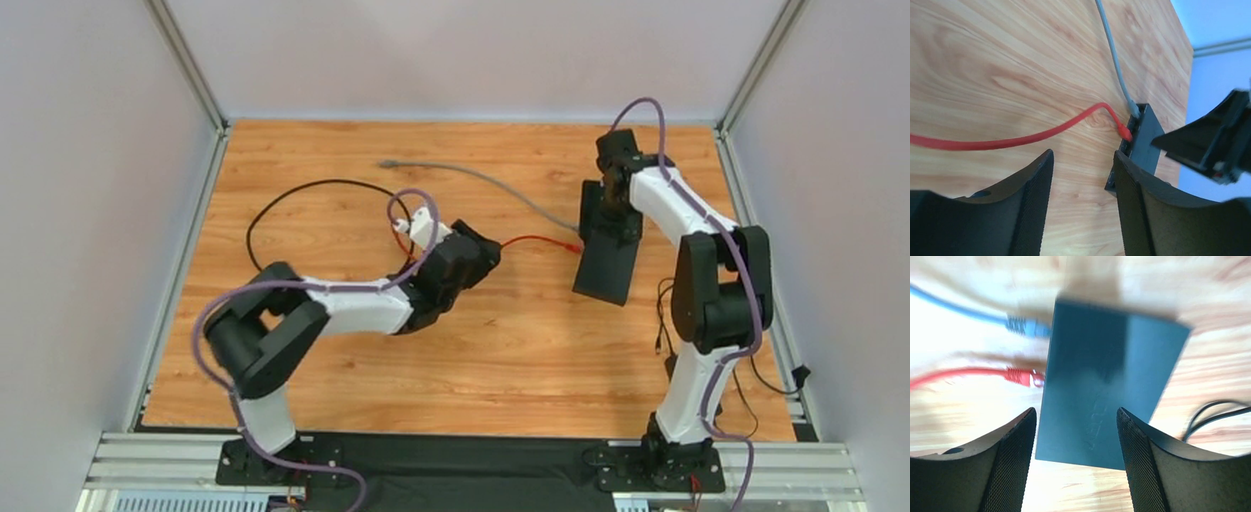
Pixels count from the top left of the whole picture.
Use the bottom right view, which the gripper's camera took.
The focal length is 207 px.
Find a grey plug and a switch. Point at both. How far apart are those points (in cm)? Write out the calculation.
Grey plug: at (1024, 326), depth ≈ 15.2 cm
Switch: at (1107, 384), depth ≈ 16.9 cm
Gap in the image plane ≈ 7.6 cm
Depth gap = 16.9 - 15.2 = 1.7 cm
Total distance = √(gap in the image plane² + depth gap²) = √(7.6² + 1.7²) = 7.8 cm
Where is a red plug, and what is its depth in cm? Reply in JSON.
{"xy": [1023, 376], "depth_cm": 17.4}
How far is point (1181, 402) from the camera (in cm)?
20.9
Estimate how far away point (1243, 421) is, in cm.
22.2
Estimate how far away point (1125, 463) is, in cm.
12.3
